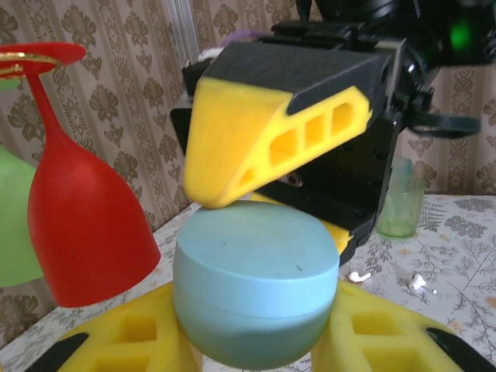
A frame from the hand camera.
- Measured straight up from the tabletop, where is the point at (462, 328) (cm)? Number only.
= 0
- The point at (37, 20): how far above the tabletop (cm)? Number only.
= 44
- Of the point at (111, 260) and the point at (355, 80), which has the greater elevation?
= point at (355, 80)
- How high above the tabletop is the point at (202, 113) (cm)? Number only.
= 29
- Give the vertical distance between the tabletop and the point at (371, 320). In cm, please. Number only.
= 25
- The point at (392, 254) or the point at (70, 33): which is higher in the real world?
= point at (70, 33)
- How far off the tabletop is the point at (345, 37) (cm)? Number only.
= 31
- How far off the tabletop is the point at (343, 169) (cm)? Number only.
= 25
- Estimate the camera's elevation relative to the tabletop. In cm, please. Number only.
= 30
